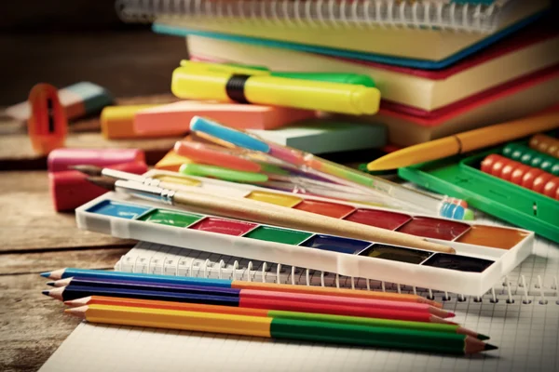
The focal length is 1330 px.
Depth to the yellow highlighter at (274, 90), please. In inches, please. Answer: 29.0 inches
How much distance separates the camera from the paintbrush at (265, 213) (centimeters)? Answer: 60.9 centimeters
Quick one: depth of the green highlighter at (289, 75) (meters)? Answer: 0.757 meters
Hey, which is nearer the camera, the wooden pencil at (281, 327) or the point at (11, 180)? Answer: The wooden pencil at (281, 327)
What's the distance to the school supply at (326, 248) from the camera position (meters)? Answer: 0.588 meters
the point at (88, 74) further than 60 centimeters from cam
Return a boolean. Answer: True
